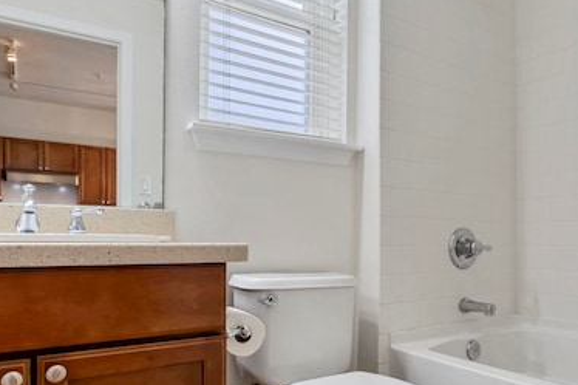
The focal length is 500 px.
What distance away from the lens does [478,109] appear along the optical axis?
2.21 meters

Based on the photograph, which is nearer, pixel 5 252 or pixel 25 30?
pixel 5 252

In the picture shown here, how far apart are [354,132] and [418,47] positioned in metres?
0.43

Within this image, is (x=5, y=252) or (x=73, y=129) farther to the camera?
(x=73, y=129)

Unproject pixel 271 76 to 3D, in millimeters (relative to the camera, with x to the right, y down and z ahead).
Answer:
(-57, -437, 1986)

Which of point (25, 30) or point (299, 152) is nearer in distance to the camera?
point (25, 30)

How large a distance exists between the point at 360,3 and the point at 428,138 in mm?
611

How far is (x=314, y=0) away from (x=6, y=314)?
1646mm

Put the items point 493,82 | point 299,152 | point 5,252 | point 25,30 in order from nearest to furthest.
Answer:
point 5,252 → point 25,30 → point 299,152 → point 493,82

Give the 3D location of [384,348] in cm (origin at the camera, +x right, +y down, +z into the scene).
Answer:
(36, 60, 182)

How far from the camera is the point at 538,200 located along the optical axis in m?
2.20

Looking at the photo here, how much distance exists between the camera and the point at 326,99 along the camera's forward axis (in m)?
2.09

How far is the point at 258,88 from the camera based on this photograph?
6.43ft

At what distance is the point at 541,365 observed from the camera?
1998 millimetres

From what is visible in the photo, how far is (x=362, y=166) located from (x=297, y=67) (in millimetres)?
465

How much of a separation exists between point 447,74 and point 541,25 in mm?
585

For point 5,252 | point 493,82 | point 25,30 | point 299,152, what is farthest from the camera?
point 493,82

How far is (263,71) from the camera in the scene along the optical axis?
198 cm

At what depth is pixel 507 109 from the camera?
2.31 metres

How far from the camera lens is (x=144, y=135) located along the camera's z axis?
1704mm

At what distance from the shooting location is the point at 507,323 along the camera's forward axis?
85.2 inches

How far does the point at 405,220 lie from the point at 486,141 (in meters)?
0.63

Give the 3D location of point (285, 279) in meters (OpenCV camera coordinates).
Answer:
(-0.01, 0.28, 1.62)
